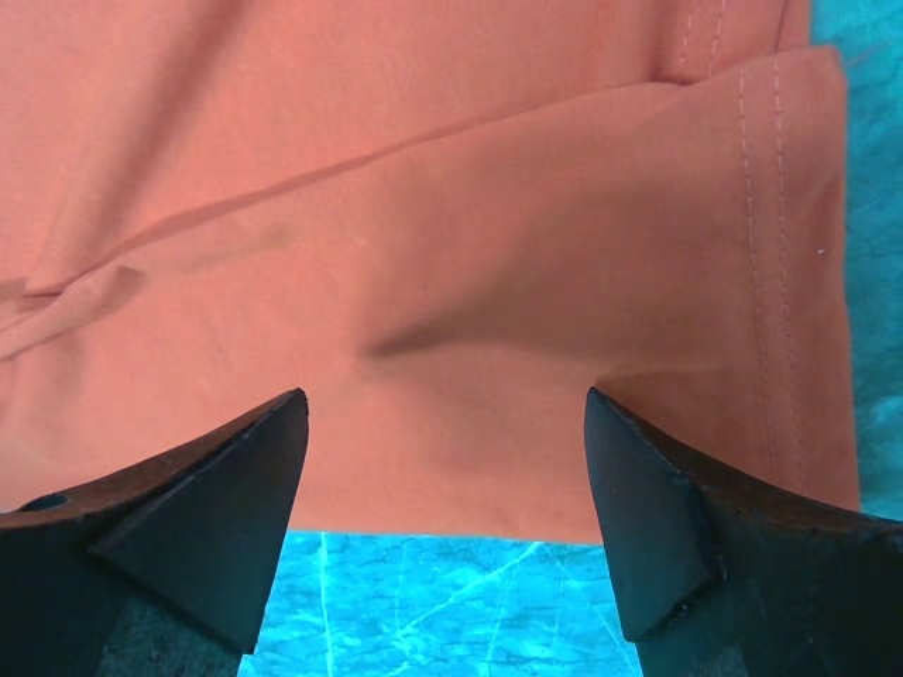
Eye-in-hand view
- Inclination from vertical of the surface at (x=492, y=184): 89°
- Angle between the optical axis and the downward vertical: 32°
